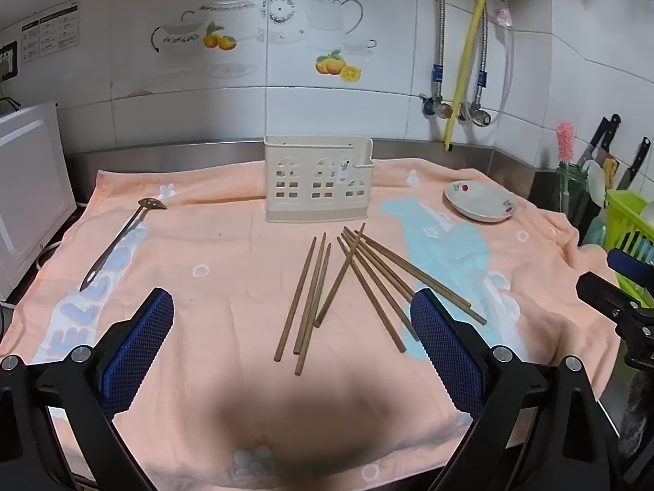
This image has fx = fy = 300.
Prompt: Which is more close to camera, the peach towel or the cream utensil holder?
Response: peach towel

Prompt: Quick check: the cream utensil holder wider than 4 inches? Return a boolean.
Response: true

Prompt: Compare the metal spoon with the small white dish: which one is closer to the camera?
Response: metal spoon

